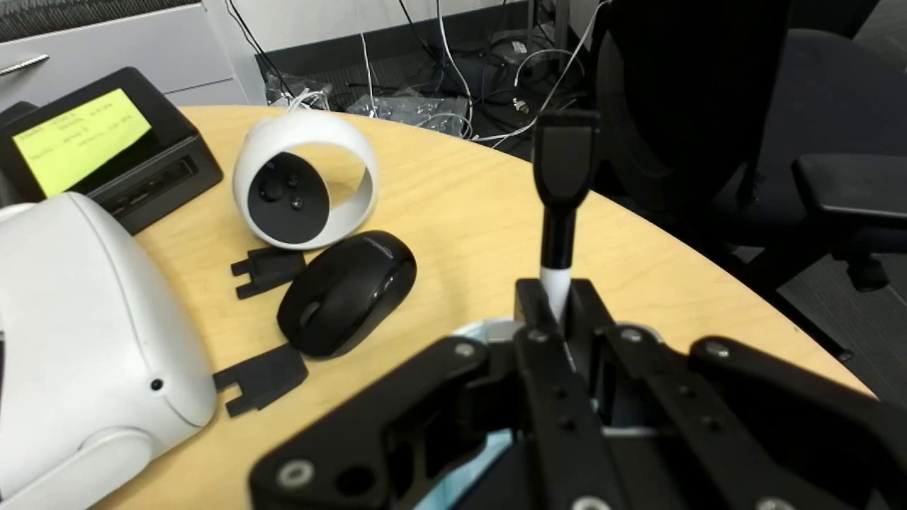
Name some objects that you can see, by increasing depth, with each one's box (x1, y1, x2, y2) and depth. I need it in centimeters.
1. black plastic part: [213, 344, 308, 417], 30.7 cm
2. black computer mouse: [277, 231, 417, 358], 31.6 cm
3. black plastic part: [231, 247, 306, 300], 35.2 cm
4. white VR headset: [233, 110, 378, 250], 35.4 cm
5. black plastic part: [247, 152, 330, 244], 35.7 cm
6. yellow sticky note: [13, 89, 150, 197], 35.7 cm
7. black electronic box: [0, 67, 223, 234], 36.4 cm
8. black plastic part: [794, 154, 907, 228], 53.7 cm
9. black office chair: [597, 0, 907, 361], 76.5 cm
10. white drawer cabinet: [0, 4, 249, 110], 94.9 cm
11. clear plastic bag: [347, 89, 471, 137], 146.4 cm
12. clear plastic bag: [265, 71, 333, 110], 152.3 cm

